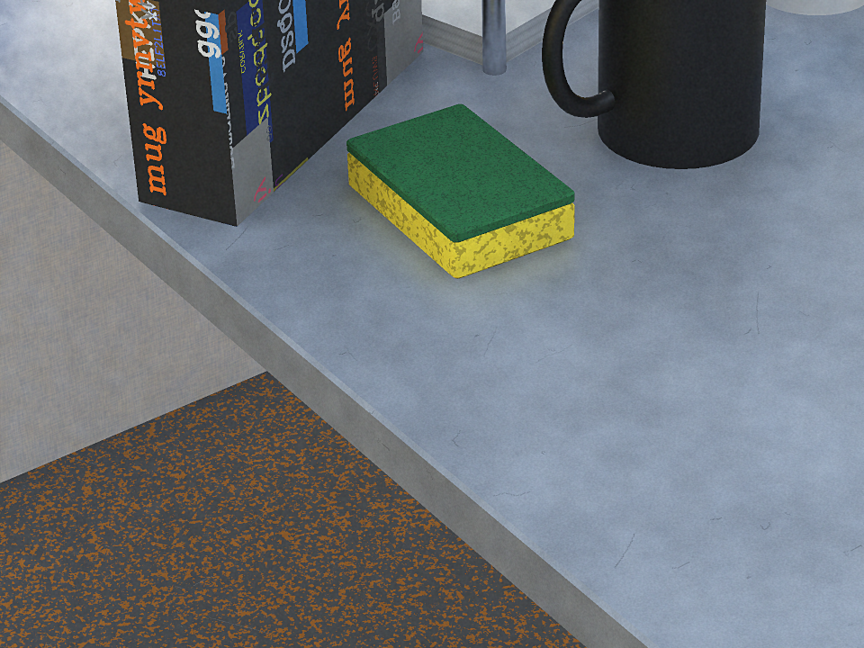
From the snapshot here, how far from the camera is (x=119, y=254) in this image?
6.985 ft

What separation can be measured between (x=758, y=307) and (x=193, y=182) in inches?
10.74

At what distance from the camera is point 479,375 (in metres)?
1.028

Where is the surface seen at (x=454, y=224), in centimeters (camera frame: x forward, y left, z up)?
(108.0, -1.0, 4.5)

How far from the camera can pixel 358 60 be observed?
3.956 ft

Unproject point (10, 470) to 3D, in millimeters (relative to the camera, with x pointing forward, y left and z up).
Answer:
(2168, 382, -132)

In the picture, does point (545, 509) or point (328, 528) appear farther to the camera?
point (328, 528)

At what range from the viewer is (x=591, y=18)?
129.9 centimetres

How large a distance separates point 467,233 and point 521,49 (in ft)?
0.716

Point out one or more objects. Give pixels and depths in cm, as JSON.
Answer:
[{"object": "sponge", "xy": [461, 190], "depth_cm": 110.5}]

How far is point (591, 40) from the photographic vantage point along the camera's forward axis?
1.279 meters

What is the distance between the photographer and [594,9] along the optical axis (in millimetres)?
1307

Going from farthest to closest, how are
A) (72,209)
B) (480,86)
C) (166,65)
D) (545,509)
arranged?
(72,209) → (480,86) → (166,65) → (545,509)

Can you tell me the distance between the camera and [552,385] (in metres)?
1.021

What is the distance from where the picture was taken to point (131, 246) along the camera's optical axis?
116.6cm

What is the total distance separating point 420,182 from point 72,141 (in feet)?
0.659

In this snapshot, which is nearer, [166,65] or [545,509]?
[545,509]

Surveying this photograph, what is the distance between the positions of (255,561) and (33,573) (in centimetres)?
19.1
